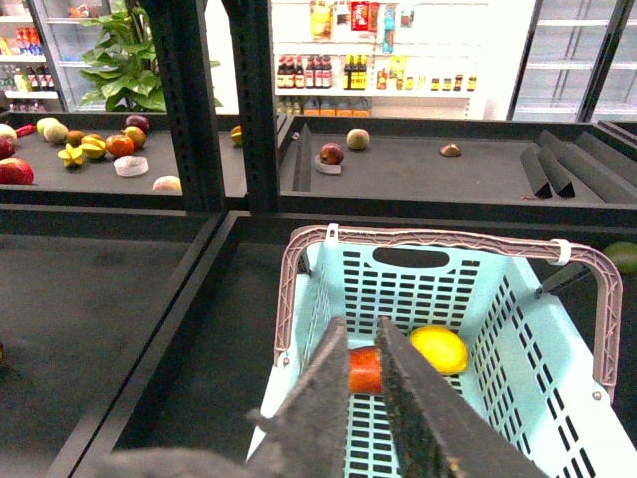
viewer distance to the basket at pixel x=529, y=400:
418 millimetres
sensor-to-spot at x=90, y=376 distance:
592 millimetres
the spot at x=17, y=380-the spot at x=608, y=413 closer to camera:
the spot at x=608, y=413
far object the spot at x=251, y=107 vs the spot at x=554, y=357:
the spot at x=251, y=107
